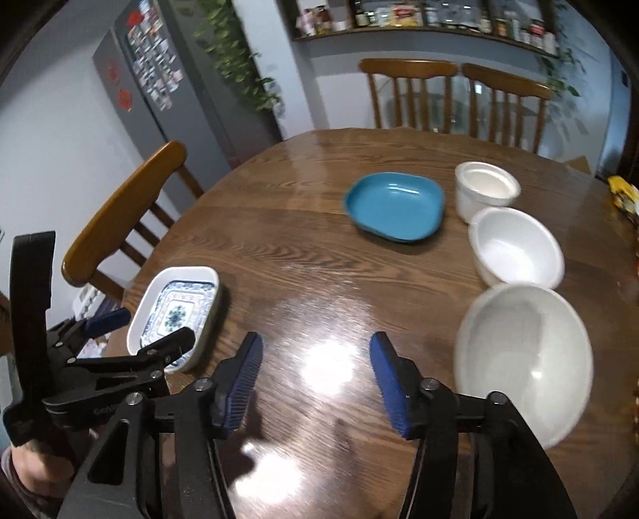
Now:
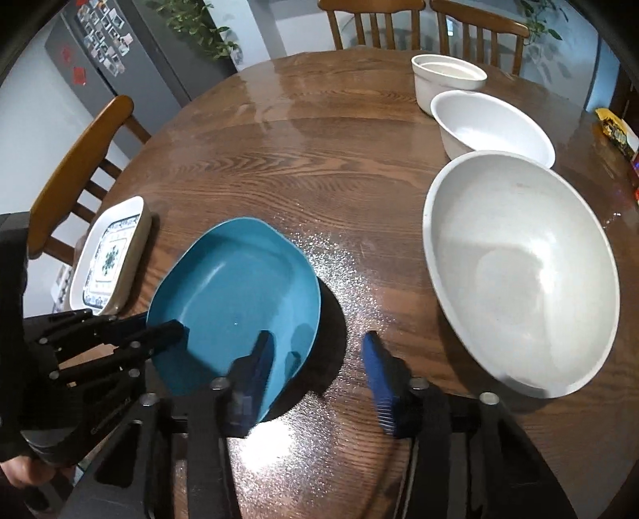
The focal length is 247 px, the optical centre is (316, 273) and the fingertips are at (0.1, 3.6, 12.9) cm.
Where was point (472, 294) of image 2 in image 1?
[482, 382]
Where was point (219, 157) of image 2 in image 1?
[285, 243]
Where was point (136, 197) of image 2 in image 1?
[204, 264]
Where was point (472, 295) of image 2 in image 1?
[482, 383]
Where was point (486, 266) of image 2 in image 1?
[495, 365]
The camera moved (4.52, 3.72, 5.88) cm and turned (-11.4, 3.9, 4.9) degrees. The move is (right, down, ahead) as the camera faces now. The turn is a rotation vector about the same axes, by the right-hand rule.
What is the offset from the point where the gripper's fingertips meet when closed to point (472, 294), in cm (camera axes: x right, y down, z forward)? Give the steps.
Match in image 1: (482, 382)
Lens distortion: too large to triangulate
Estimated depth: about 12.7 cm
Right of the camera: about 9.4 cm
Down from the camera: about 1.2 cm
From the fingertips = (right, down, depth) - fingertips = (9.4, 1.2, 12.7) - (0.1, 3.6, 12.9) = (9.3, -2.4, -0.2) cm
If I closed now, would that point be between the fingertips? no
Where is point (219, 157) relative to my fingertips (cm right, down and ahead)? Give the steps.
Match in image 1: (285, 243)
Lens distortion: too large to triangulate
Estimated depth: about 25.2 cm
Right of the camera: about -11.5 cm
Down from the camera: about -13.6 cm
From the fingertips = (right, down, depth) - fingertips = (-11.5, -13.6, 25.2) - (0.1, 3.6, 12.9) = (-11.6, -17.2, 12.3) cm
If I closed now, would that point be between the fingertips? no
